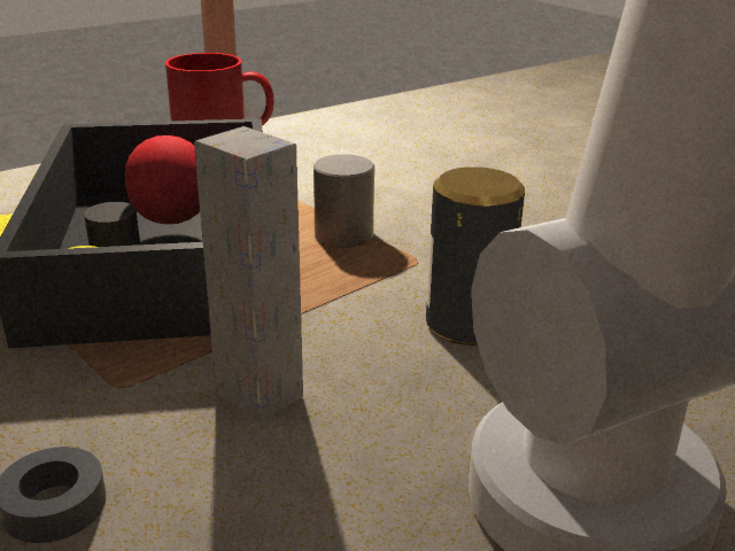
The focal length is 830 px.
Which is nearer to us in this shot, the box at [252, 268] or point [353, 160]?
The box at [252, 268].
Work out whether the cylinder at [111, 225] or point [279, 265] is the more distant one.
The cylinder at [111, 225].
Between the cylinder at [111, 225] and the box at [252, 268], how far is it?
Roughly 28.6 cm.
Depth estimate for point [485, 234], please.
Roughly 58.3 cm.
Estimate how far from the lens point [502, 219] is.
Roughly 58.1 cm.
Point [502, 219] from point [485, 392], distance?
Roughly 12.1 cm.
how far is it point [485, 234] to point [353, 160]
Roughly 22.6 cm.
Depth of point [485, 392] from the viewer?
Roughly 57.9 cm.
